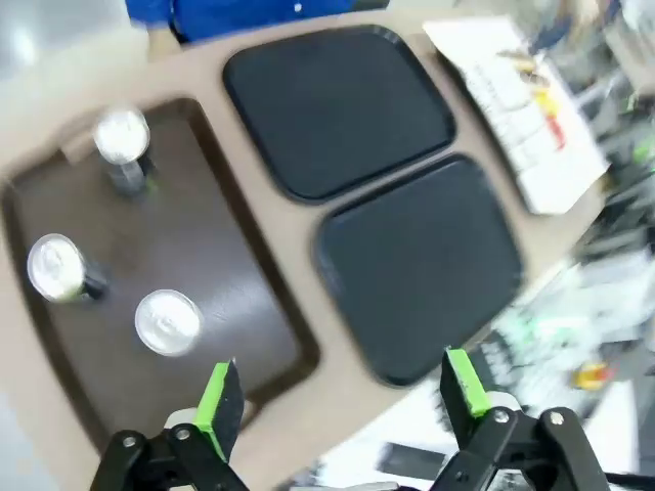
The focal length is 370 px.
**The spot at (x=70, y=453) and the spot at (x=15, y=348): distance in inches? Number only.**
5

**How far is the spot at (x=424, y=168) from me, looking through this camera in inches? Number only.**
22

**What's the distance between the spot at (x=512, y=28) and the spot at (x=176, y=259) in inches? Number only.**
35

